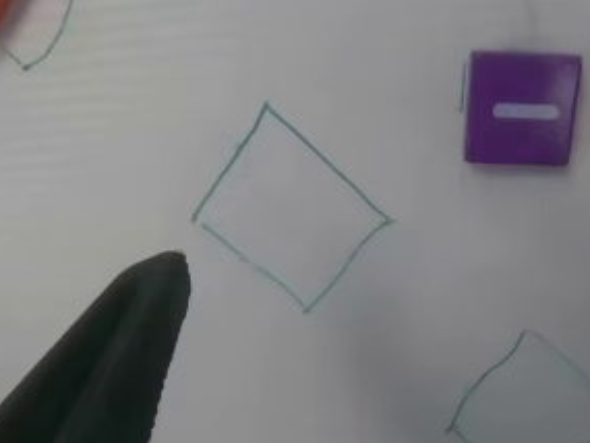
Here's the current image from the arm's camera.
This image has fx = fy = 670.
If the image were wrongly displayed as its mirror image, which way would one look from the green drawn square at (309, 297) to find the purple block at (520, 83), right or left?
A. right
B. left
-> B
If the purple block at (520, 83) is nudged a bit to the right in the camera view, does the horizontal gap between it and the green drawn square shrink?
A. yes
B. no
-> B
